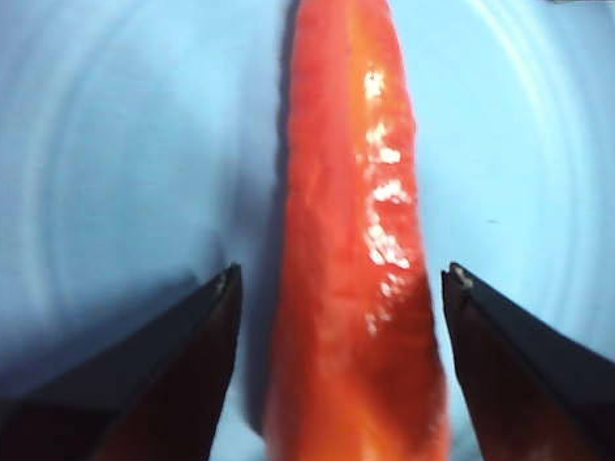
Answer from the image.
Along the gripper's own axes, the carrot seen at 355,179 is offset from the fingertips by 0.2 centimetres to the right, 2.5 centimetres up and 0.0 centimetres forward.
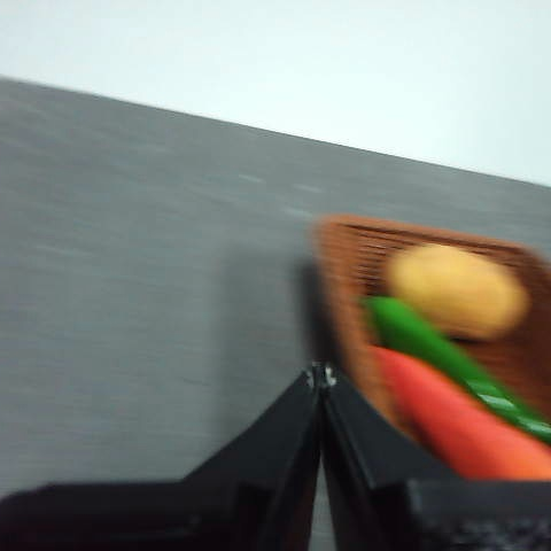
Along the gripper's own axes, the red-orange carrot seen at 467,426 is offset from the fingertips by 7.3 centimetres to the right, 9.0 centimetres down and 10.4 centimetres forward.
